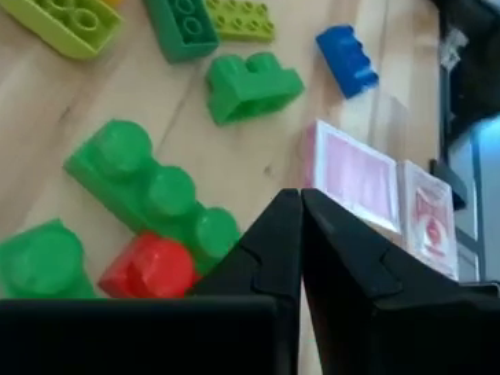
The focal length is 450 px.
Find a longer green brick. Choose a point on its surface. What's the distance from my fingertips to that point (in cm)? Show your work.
Where the fingertips would meet: at (305, 209), depth ≈ 11.0 cm
Longer green brick: at (143, 190), depth ≈ 22.1 cm
Ahead = object depth − fingertip depth = 22.1 − 11.0 = 11.1 cm
Right of the fingertips ≈ -7.0 cm
Down from the fingertips ≈ 1.0 cm
Total distance = √(ahead² + right² + down²) = √(11.1² + (-7.0)² + 1.0²) = 13.2 cm
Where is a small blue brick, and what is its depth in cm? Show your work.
Pixel: (348, 61)
Opposite edges: (330, 27), (363, 89)
Size in pixels = √((363 − 330)² + (89 − 27)²) = 70 px
Physical size ≈ 6.3 cm
Depth = focal length × physical size / size in pixels = 450 × 6.3 / 70 = 40.5 cm
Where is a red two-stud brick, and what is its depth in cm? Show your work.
Pixel: (149, 272)
Opposite edges: (110, 265), (192, 265)
Size in pixels = 192 − 110 = 82 px
Physical size ≈ 4.0 cm
Depth = focal length × physical size / size in pixels = 450 × 4.0 / 82 = 22.0 cm
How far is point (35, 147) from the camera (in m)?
0.223
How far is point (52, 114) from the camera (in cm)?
23.4
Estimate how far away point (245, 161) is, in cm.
30.4
